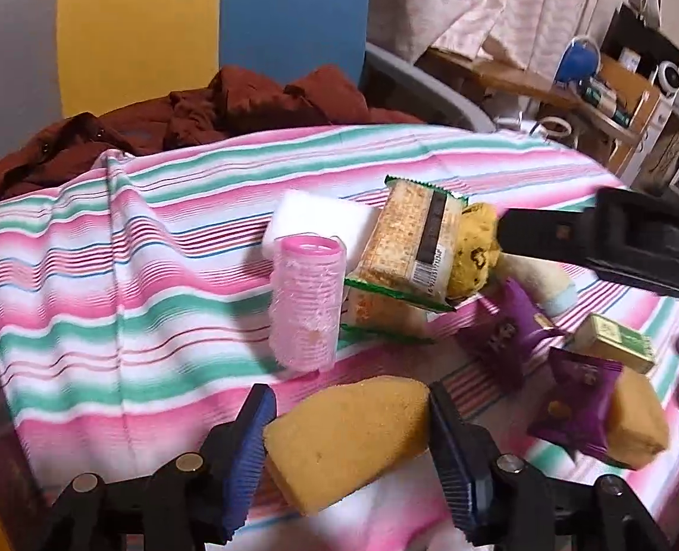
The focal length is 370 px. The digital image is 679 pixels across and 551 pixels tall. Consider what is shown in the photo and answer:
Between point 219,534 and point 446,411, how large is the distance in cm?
7.0

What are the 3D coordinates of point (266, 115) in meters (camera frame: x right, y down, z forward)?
(-0.100, -0.219, 0.459)

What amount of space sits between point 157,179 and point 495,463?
0.333 meters

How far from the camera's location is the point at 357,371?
8.07 inches

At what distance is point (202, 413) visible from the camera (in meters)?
0.166

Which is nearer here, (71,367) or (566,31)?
(71,367)

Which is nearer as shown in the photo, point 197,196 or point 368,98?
point 197,196

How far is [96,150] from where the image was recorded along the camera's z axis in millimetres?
450

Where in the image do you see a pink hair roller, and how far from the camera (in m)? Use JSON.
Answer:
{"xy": [306, 302], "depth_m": 0.170}

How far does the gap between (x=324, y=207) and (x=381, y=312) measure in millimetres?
83

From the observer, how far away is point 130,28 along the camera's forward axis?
1.816 feet

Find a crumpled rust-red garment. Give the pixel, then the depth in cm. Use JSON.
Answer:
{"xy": [214, 117], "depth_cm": 58.1}

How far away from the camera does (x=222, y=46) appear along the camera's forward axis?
0.673m

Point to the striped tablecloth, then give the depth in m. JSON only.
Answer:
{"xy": [119, 284], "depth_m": 0.207}

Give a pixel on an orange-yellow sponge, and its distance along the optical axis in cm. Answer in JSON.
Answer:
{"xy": [351, 438], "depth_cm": 10.4}

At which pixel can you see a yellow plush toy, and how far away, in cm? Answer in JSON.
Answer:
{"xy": [476, 251], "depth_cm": 22.8}

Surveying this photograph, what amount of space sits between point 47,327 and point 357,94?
41.0 cm

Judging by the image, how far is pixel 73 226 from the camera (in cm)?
24.3

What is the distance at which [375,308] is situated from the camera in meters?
0.210

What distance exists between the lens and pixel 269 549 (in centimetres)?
12.8

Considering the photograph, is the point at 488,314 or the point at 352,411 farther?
the point at 488,314

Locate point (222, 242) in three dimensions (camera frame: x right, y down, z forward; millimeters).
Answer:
(-86, -25, 259)

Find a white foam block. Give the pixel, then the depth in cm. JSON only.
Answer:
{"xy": [318, 222], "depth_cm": 23.6}
